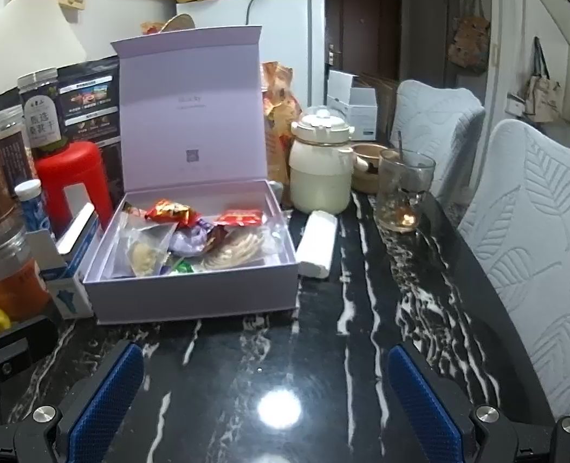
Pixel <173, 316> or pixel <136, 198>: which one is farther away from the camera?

pixel <136, 198>

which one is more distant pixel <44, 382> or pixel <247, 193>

pixel <247, 193>

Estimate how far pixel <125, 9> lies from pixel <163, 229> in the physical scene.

~32.2 in

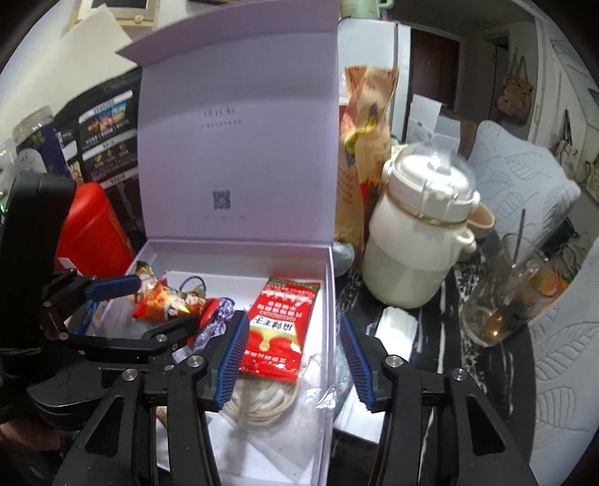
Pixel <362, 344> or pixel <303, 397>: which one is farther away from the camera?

pixel <303, 397>

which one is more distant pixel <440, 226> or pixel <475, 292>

pixel <475, 292>

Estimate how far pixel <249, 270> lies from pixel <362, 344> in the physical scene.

~7.6 in

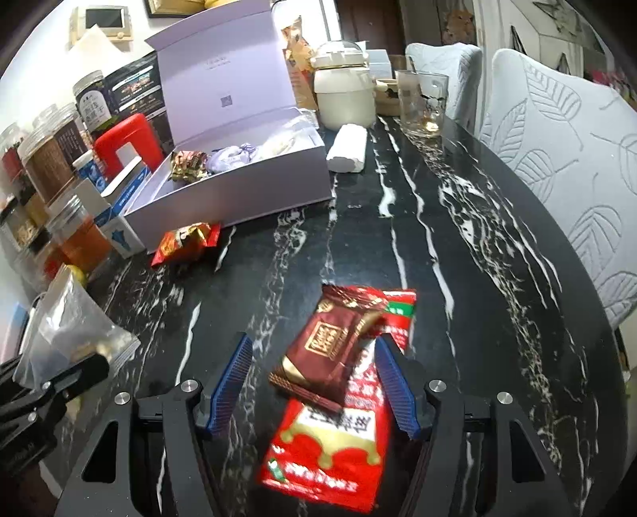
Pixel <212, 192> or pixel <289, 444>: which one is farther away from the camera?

pixel <212, 192>

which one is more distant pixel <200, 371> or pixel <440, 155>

pixel <440, 155>

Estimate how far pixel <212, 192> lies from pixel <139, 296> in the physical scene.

~5.0 in

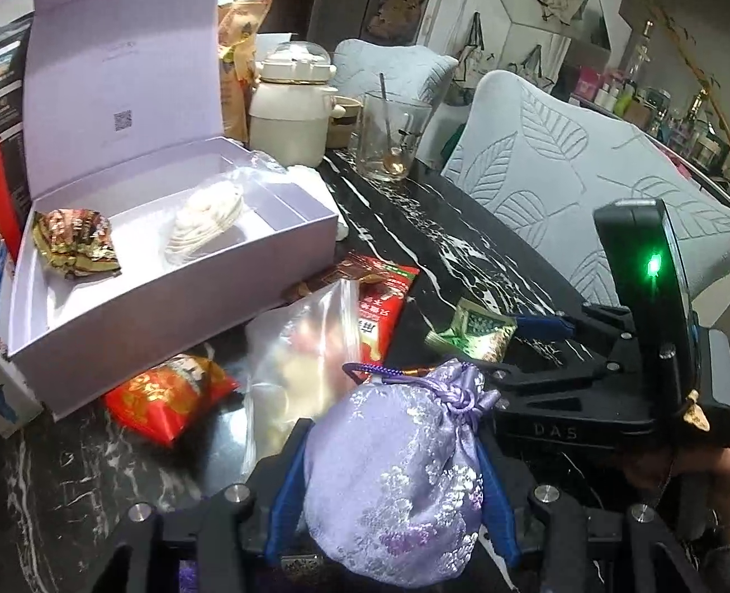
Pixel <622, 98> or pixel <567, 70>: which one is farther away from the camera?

pixel <567, 70>

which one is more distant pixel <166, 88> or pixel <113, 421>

pixel <166, 88>

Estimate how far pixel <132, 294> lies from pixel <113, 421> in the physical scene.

~2.9 in

